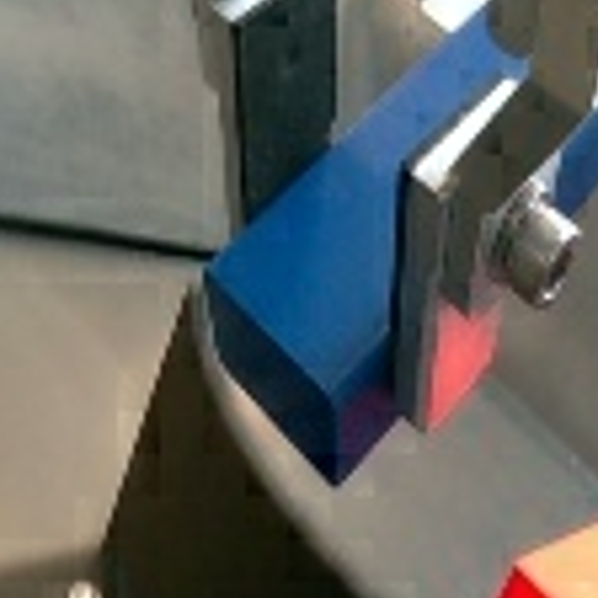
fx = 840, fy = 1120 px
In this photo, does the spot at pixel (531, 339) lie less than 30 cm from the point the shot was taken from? no
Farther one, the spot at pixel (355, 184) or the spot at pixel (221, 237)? spot at pixel (221, 237)
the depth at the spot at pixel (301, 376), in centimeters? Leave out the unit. 13.3
